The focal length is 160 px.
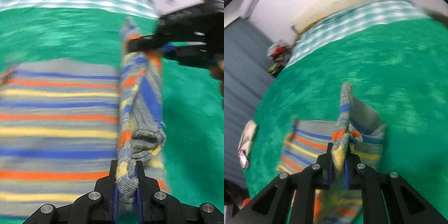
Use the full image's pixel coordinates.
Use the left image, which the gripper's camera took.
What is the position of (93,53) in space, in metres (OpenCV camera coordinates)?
(-0.048, -0.142, 0.358)

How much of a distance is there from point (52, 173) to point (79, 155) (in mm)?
40

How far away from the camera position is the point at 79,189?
15.2 centimetres

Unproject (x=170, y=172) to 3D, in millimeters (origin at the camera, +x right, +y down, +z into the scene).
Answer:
(81, 84, 194)

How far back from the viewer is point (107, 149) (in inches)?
7.61

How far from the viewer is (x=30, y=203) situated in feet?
0.415

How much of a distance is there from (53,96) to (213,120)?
333 millimetres

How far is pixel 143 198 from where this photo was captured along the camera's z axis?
71mm

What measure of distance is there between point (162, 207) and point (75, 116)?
17.6 centimetres

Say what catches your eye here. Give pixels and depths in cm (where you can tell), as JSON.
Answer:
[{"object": "bunched ridge", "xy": [140, 99]}, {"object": "green blanket", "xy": [203, 135], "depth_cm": 26.0}]

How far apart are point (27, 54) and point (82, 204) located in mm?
350

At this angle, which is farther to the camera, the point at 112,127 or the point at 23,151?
the point at 112,127

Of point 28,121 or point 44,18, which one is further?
point 44,18

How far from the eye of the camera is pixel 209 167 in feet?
0.699

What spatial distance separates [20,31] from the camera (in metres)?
0.390

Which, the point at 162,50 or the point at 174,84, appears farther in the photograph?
the point at 174,84

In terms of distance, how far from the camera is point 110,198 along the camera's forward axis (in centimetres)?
7.5

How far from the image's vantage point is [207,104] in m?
0.332
